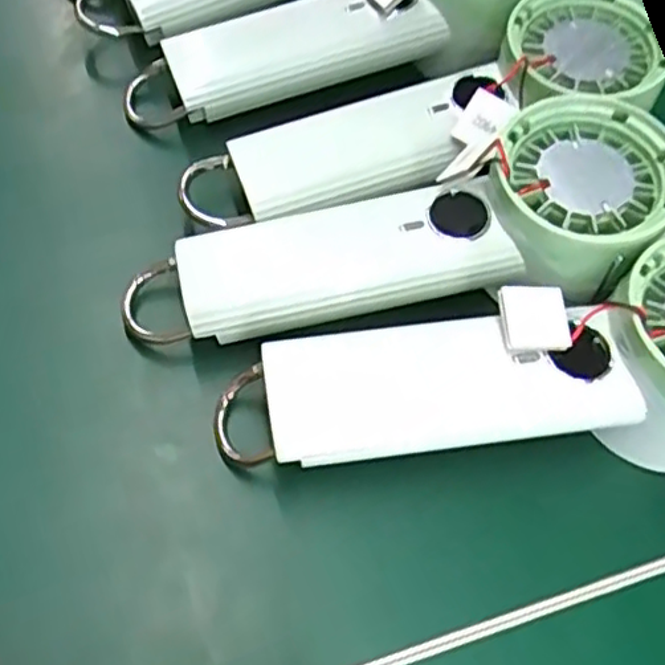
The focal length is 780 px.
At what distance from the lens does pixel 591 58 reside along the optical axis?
0.966ft

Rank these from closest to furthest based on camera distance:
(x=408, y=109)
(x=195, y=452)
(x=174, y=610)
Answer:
(x=174, y=610)
(x=195, y=452)
(x=408, y=109)

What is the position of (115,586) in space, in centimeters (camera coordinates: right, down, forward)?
(-6.7, 7.8, 24.3)

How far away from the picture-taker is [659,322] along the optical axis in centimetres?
24.6

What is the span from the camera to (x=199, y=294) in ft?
0.85

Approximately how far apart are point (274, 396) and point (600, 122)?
0.15 m

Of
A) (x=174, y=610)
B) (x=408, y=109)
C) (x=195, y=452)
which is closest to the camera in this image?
(x=174, y=610)

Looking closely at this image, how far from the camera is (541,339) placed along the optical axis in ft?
0.80

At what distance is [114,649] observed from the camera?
0.762 feet

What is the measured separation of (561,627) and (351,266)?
13.1 centimetres

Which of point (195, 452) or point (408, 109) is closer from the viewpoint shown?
point (195, 452)

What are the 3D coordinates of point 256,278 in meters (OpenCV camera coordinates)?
(-0.026, -0.018, 0.262)

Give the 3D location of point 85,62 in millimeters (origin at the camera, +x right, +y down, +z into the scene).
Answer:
(-111, -121, 341)

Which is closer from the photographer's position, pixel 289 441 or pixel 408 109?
pixel 289 441

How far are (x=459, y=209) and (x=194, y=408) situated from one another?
11.5 centimetres

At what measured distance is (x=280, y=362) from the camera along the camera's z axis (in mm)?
249

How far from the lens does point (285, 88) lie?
31.8cm

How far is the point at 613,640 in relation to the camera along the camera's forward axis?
0.25 meters

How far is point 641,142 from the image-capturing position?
10.75 inches

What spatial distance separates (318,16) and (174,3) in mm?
65

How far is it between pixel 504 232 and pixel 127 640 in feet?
0.58

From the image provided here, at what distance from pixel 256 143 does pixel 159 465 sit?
127 mm

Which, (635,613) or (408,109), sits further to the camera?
(408,109)
